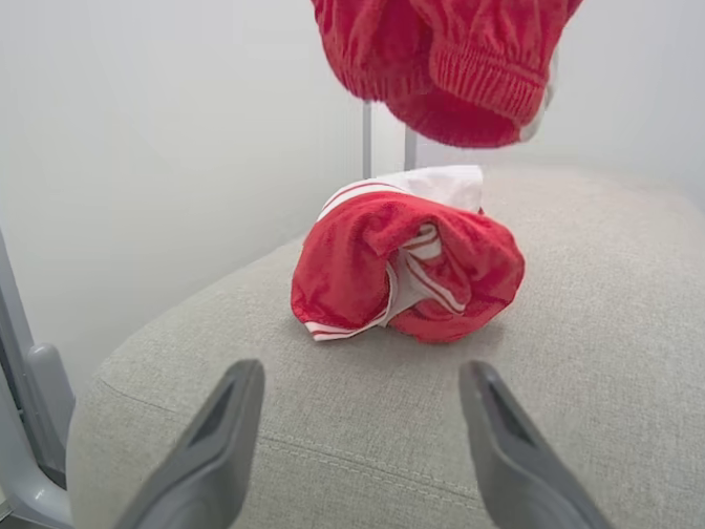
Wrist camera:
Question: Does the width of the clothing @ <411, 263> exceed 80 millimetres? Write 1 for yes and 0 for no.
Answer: 1

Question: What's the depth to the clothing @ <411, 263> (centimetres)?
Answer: About 32.9 centimetres.

